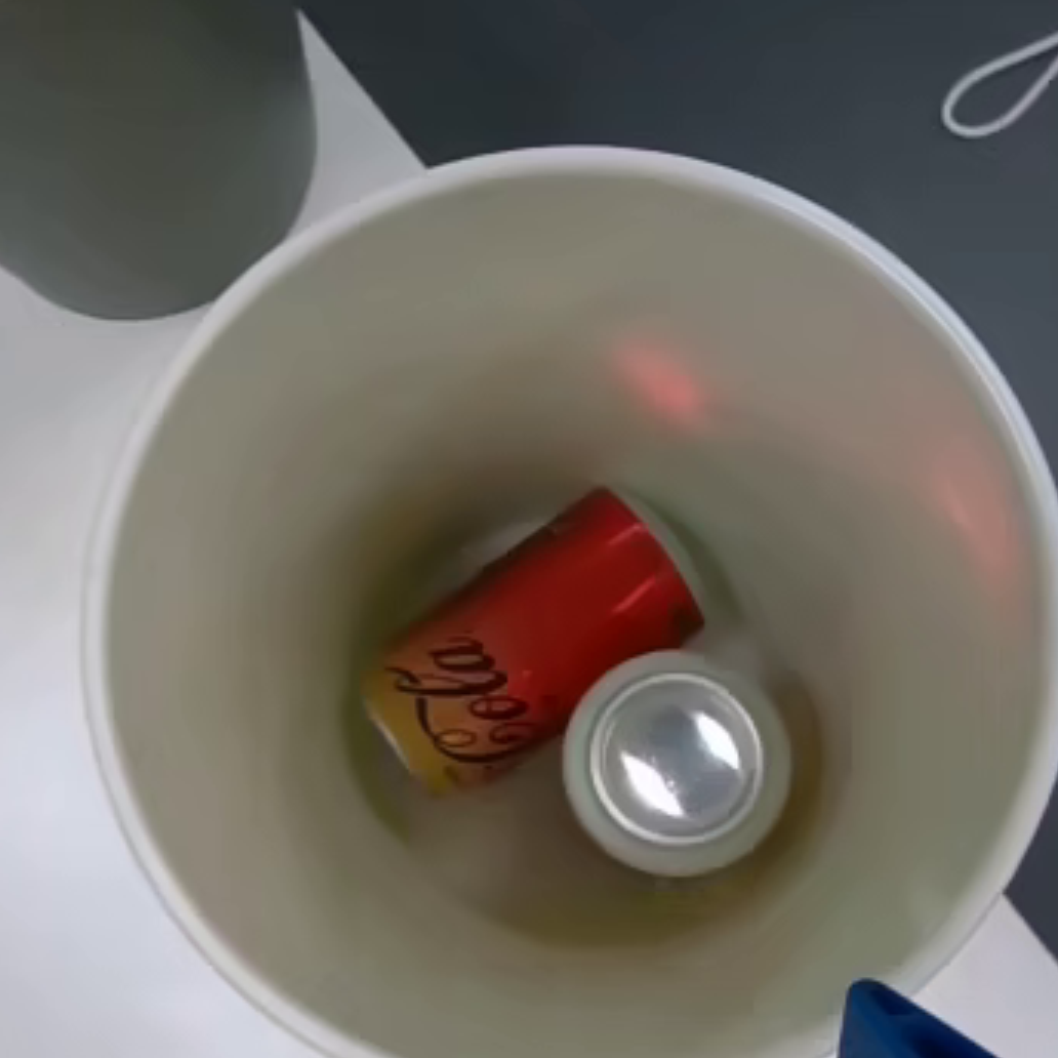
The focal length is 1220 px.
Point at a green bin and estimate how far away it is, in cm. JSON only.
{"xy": [444, 352], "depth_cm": 32.9}
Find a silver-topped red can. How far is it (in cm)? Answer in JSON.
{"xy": [668, 751], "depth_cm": 35.4}
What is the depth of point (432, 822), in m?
0.465
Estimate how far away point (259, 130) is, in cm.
44.8
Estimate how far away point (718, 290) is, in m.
0.287
